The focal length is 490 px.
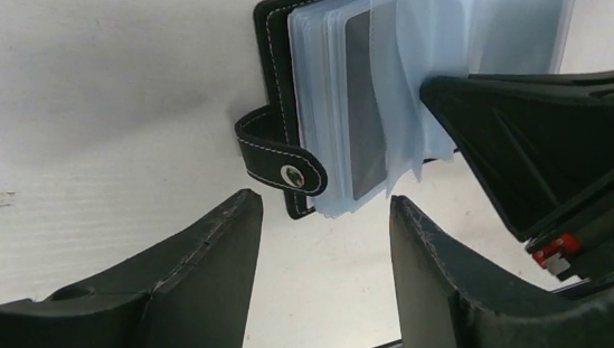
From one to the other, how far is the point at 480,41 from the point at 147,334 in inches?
7.94

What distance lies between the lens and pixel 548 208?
185mm

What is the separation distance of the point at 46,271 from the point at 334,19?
14.3 cm

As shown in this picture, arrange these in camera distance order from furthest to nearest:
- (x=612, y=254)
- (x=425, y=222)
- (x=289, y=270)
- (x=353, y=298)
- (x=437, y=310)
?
(x=353, y=298)
(x=289, y=270)
(x=612, y=254)
(x=425, y=222)
(x=437, y=310)

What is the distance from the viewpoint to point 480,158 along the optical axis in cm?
20.7

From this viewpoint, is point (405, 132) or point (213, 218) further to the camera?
point (405, 132)

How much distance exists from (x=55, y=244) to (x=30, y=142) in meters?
0.043

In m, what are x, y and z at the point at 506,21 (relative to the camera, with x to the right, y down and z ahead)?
(0.094, -0.072, 0.219)

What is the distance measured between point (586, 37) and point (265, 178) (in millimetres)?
221

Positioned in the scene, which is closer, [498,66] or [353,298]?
[498,66]

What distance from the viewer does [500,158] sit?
19.9 centimetres

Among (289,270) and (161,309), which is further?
(289,270)

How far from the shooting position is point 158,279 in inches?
3.28

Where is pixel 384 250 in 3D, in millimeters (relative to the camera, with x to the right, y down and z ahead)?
(46, 44, 284)

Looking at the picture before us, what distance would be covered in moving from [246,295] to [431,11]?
138 millimetres

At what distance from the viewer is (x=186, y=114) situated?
0.597 ft

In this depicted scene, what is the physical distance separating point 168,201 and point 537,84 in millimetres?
157

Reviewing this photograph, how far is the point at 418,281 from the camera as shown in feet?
0.294

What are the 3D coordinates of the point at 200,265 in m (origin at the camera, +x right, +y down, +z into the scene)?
(-0.019, 0.017, 0.091)

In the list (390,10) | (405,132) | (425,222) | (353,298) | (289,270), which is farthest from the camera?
(353,298)

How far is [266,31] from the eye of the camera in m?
0.176

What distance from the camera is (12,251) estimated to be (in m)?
0.179

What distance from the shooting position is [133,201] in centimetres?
19.1
